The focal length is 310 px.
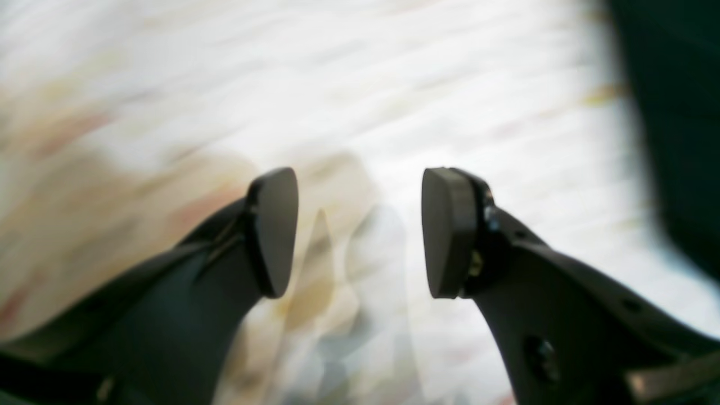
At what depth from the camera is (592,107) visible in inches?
6.32

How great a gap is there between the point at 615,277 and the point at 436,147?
0.11 meters

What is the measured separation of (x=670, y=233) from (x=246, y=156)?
216 mm

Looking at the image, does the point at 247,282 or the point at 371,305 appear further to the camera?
the point at 371,305

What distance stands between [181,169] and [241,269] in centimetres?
8.7

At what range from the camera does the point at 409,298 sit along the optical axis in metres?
0.14

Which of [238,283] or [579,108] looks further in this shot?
[579,108]

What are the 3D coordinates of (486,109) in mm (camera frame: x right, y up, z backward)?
(62, 49, -156)

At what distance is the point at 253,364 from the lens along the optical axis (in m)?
0.14

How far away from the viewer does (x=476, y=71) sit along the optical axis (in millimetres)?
158

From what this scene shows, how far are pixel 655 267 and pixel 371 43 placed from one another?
0.601ft

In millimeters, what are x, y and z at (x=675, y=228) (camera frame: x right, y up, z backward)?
(158, -12, -154)

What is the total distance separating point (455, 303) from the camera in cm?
14.5

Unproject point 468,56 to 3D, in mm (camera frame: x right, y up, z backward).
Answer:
(53, 77, -158)

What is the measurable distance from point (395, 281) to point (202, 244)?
9.2 cm

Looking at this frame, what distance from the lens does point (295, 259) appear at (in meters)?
0.14

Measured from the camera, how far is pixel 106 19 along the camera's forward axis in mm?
143

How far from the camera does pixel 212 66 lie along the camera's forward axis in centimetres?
14.8

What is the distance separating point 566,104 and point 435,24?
81 millimetres

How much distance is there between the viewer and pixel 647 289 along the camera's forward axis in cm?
15.0
